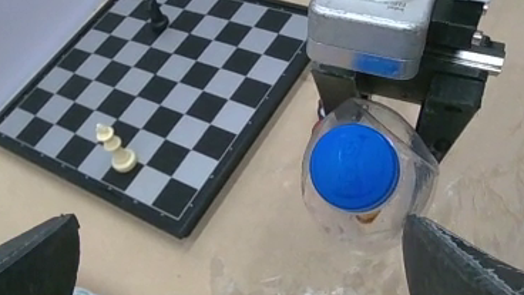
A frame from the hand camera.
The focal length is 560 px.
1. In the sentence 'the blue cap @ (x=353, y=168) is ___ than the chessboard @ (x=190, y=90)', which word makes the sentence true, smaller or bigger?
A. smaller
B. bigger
A. smaller
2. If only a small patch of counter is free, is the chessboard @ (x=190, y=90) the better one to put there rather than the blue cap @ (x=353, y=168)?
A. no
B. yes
A. no
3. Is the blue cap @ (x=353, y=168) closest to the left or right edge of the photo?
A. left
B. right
B. right
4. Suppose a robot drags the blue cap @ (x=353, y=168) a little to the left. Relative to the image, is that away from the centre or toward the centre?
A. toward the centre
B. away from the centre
A. toward the centre
